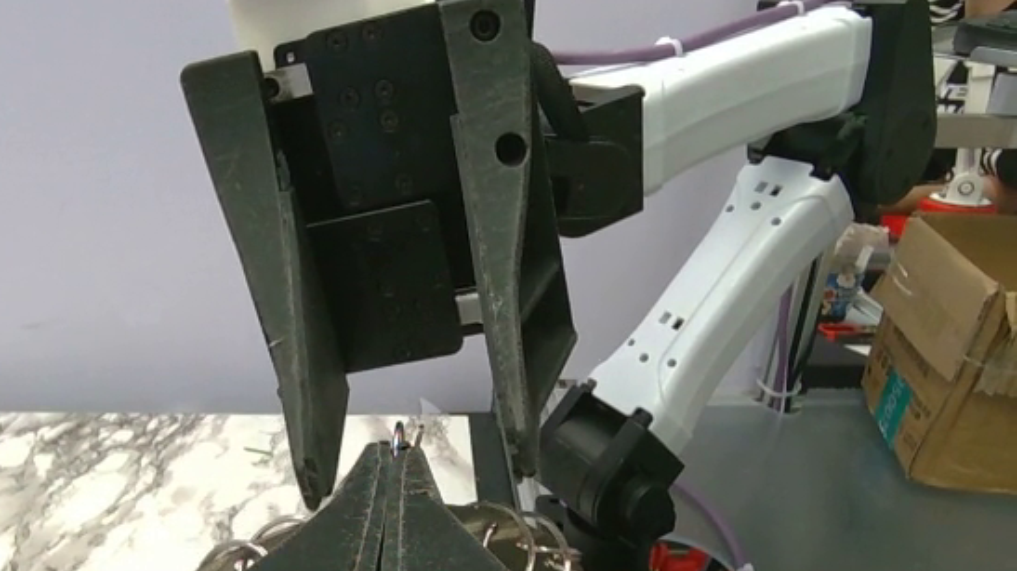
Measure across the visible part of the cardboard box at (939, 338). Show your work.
True span ≈ 24.3 cm
Endpoints: (939, 216), (939, 486)
Span in pixels = 486 - 216 = 270 px
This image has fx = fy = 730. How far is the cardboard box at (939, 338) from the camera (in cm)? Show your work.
Distance = focal length * true span / span in pixels = 730 * 24.3 / 270 = 65.7 cm
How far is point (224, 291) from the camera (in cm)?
73.9
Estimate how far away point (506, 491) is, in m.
0.641
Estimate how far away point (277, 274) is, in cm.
18.2
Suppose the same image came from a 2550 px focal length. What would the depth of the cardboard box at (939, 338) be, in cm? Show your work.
Distance = focal length * true span / span in pixels = 2550 * 24.3 / 270 = 229.5 cm
